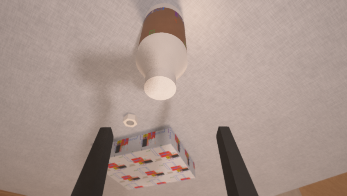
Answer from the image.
### What depth would a depth sensor at the camera report for the spot at (146, 55)? Tell me briefly.
I'd estimate 20.2 cm.

### I want to know how far the box at (150, 160) is from the camera. Tell me briefly.
Maybe 47.4 cm.

### Guess how far the bottle at (162, 50) is from the lens. Tell me briefly.
Estimated at 19.9 cm.

### Who's farther from the camera here, the spot at (68, 190) or the nut at (130, 122)? Tell me briefly.
Probably the spot at (68, 190).

### How far from the camera would you say the spot at (302, 141) is? Tell me briefly.
Approximately 49.8 cm.

